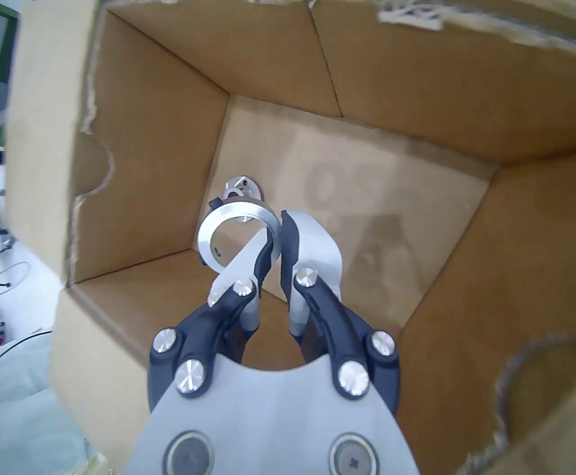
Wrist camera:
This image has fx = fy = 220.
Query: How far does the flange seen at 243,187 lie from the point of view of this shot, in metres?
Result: Approximately 0.259m.
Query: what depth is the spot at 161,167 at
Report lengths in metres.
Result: The camera is 0.220m from the spot at 161,167.
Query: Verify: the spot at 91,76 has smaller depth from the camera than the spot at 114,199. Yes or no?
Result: Yes.
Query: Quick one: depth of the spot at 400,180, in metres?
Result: It's roughly 0.203m from the lens.
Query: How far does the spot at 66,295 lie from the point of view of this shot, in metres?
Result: Its depth is about 0.181m.
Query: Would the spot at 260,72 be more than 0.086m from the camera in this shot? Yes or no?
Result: Yes.
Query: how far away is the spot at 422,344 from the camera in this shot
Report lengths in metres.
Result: About 0.169m from the camera.
